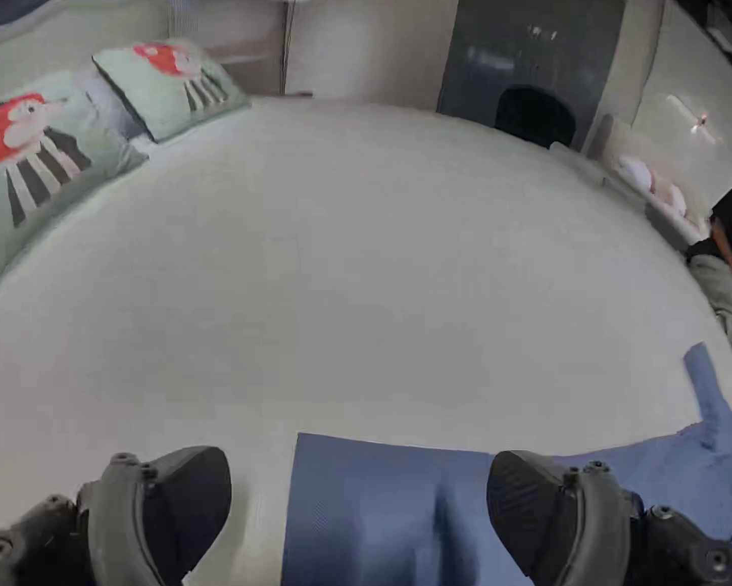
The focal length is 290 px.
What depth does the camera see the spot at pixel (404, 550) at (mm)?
~107 millimetres

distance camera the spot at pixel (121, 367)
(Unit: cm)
~15.7 centimetres

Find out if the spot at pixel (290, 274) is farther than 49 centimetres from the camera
nope

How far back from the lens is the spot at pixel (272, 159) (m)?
~0.425 metres

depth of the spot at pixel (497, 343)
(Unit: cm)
~21.1 centimetres

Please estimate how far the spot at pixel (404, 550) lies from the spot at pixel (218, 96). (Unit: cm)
~102.3 centimetres

